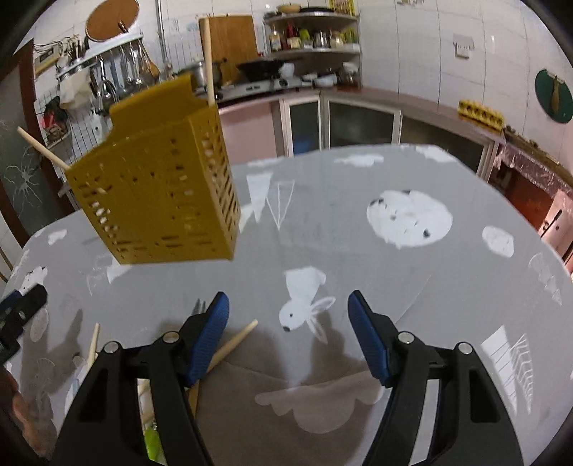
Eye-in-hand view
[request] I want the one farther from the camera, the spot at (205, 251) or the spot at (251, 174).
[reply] The spot at (251, 174) is the more distant one.
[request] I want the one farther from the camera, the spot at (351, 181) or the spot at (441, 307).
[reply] The spot at (351, 181) is the more distant one.
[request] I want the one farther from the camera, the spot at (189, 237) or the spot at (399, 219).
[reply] The spot at (399, 219) is the more distant one.
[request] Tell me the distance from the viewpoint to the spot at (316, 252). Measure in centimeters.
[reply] Roughly 19 centimeters from the viewpoint.
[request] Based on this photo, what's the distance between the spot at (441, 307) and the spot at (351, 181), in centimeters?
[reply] Around 18 centimeters, point to point.
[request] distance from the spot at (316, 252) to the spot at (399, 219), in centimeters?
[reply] I get 10 centimeters.
